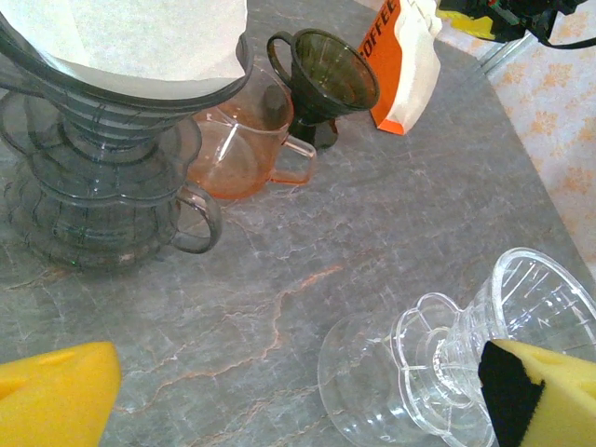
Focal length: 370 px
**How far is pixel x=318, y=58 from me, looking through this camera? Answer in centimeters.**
Approximately 39.3 centimeters.

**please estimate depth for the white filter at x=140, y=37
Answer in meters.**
The camera is 0.121 meters from the white filter at x=140, y=37.

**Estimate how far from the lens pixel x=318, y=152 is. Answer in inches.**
16.7 inches, roughly.

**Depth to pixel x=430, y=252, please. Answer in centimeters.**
I'd estimate 43.9 centimeters.

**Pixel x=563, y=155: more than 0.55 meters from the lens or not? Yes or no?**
Yes.

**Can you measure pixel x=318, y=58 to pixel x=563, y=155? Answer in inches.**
roughly 23.9 inches

